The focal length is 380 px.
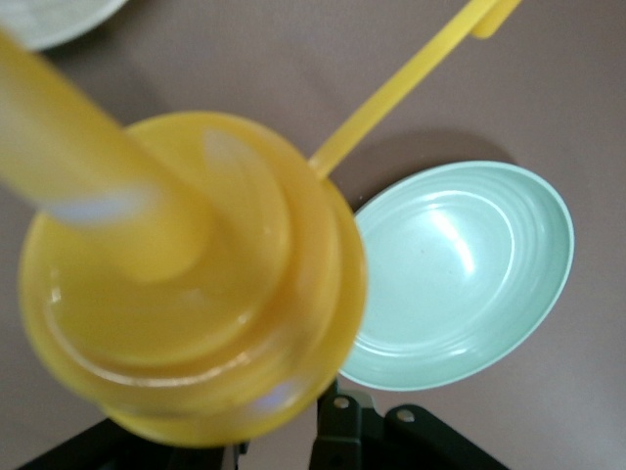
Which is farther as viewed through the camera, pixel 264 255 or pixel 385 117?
pixel 385 117

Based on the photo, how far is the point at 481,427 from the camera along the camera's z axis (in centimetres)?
41.8

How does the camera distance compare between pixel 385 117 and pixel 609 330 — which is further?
pixel 609 330

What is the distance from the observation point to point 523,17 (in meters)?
0.22

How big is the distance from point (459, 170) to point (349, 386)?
21.6 centimetres

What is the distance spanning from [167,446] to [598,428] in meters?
0.57

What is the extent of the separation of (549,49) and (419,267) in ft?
0.53

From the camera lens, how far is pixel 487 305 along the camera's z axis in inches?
12.51

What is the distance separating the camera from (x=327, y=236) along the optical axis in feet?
0.23

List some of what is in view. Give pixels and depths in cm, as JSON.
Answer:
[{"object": "yellow squeeze bottle", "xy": [186, 285], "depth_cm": 6.3}]

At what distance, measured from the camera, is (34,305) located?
63mm

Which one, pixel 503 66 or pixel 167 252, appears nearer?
pixel 167 252

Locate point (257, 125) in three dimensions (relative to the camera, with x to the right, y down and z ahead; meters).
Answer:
(-0.033, -0.064, 0.218)

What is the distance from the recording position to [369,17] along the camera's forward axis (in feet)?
0.66

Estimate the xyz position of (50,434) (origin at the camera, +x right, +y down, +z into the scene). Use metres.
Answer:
(-0.215, 0.160, 0.305)

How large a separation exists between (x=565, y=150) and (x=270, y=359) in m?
0.28

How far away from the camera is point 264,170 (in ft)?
0.23

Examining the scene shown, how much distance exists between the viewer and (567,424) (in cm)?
45.0
